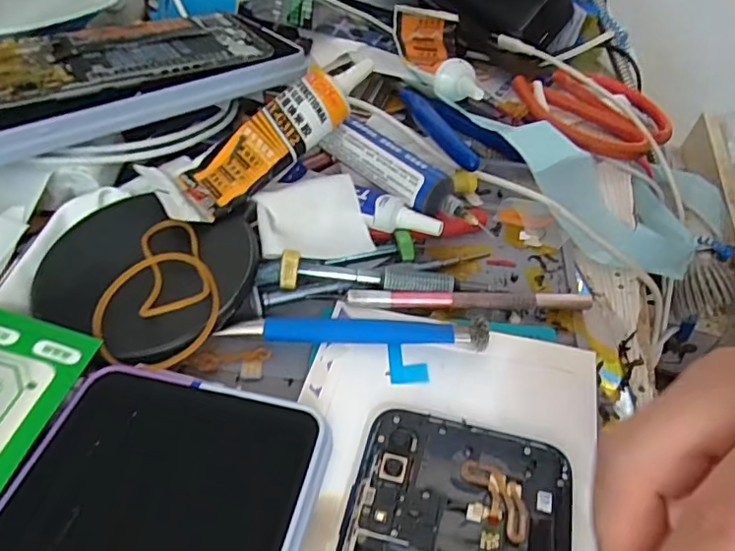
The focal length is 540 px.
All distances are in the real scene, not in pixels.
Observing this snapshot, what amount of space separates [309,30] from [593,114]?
8.41 inches

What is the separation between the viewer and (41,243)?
26.6 cm

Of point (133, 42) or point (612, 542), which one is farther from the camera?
point (133, 42)

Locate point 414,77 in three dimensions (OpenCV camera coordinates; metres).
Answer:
(0.033, -0.137, 0.376)

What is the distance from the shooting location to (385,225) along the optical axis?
0.280 m

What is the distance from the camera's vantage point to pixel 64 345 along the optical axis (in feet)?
0.709

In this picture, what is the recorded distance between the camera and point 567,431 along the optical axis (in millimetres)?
211

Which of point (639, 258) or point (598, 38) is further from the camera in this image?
point (598, 38)

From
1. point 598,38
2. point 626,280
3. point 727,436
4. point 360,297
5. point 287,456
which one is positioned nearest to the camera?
point 727,436

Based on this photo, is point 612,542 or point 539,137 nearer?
point 612,542

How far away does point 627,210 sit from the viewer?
1.099 ft

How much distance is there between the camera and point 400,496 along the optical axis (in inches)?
7.47

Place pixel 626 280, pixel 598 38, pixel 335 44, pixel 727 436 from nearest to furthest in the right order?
pixel 727 436, pixel 626 280, pixel 335 44, pixel 598 38

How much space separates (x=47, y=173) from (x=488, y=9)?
34.0 cm

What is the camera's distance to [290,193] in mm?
276

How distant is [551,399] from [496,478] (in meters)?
0.045

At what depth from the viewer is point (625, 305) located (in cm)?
28.0

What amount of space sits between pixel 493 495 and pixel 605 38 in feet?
1.292

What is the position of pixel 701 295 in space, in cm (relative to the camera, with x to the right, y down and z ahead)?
(23.0, 1.4, 36.8)

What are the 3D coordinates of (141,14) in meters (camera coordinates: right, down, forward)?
(-0.192, -0.222, 0.468)

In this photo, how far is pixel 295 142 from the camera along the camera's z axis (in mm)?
278

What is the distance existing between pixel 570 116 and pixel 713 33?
64.6cm
